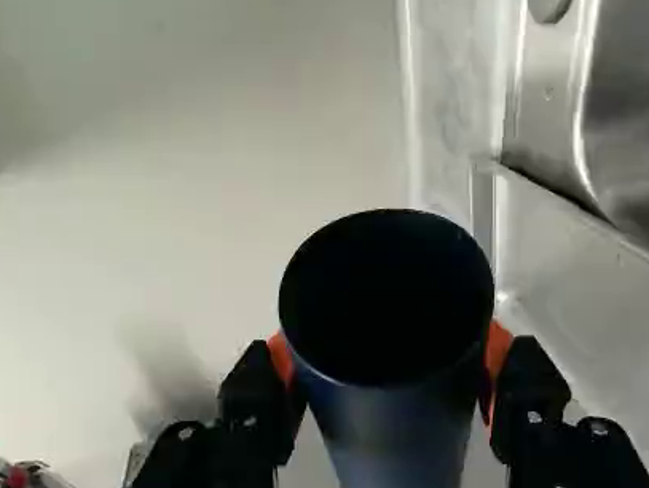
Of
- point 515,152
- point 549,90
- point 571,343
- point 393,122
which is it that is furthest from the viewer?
point 393,122

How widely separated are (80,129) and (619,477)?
0.452 metres

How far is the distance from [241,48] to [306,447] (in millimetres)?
396

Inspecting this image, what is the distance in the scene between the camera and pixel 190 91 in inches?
15.02

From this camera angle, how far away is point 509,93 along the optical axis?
35.9 centimetres

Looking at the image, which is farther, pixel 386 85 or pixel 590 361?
pixel 386 85

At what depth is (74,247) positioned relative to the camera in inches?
17.43

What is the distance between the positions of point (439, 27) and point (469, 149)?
0.127 m

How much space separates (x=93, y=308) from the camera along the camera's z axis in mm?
484

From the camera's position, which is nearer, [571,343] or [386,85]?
[571,343]

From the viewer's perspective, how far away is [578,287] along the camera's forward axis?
31.3 cm

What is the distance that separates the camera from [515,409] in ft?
0.375

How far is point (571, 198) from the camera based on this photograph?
30.2cm

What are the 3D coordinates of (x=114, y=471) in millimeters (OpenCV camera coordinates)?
(-320, 351, 635)

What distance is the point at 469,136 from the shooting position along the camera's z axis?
0.404m

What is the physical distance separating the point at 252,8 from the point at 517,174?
0.280 metres

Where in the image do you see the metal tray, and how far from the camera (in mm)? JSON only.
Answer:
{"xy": [632, 319], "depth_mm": 255}

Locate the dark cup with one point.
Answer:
[402, 469]

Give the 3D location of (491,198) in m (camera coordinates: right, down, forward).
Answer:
(0.197, -0.054, 0.427)
